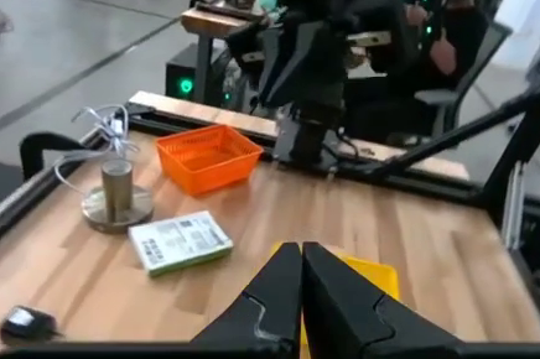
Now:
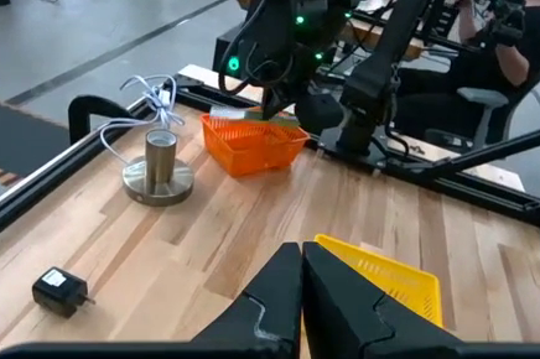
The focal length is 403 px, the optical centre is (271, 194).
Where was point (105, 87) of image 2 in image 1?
[56, 121]
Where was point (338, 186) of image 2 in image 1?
[296, 193]
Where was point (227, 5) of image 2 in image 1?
[172, 29]
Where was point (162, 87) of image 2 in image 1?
[114, 116]
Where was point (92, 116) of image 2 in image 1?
[45, 153]
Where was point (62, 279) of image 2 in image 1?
[28, 316]
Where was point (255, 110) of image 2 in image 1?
[208, 130]
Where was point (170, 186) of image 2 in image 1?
[130, 212]
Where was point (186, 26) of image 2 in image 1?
[134, 53]
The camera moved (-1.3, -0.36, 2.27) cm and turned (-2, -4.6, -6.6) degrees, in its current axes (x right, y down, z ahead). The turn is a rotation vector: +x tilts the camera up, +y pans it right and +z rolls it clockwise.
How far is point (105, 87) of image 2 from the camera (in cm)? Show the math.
In image 1: (56, 121)
Lens distortion: small
With the camera's turn undone = (56, 121) rotated by (2, 4.6, 6.6) degrees = (105, 88)
Disparity in y = 88 - 87 = 1 px, too small to triangulate
Depth by eye ~ 244.5 cm
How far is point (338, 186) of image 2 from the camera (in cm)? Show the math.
In image 1: (296, 193)
Lens distortion: small
With the camera's turn undone = (296, 193) rotated by (2, 4.6, 6.6) degrees = (329, 184)
Disparity in x = 329 - 338 = -9 px, too small to triangulate
Depth by eye ~ 69.7 cm
